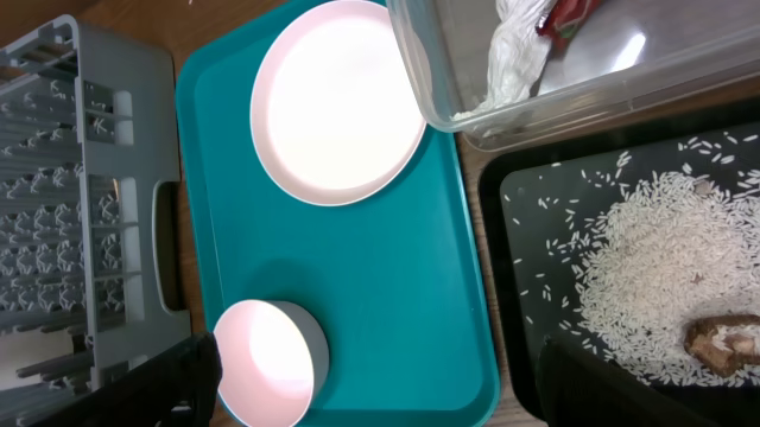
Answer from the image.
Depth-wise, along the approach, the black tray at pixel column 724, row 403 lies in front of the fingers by 10 cm.
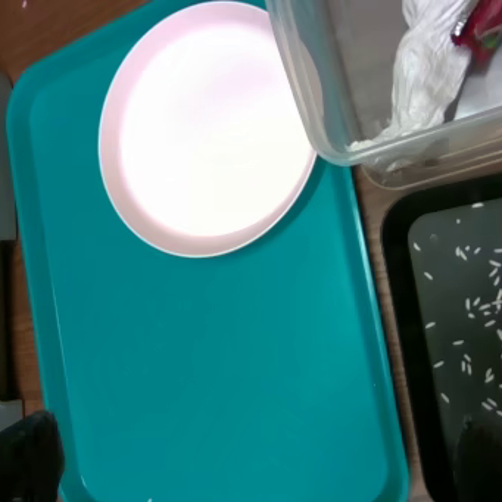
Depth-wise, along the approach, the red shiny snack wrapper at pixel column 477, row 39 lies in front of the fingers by 22 cm.
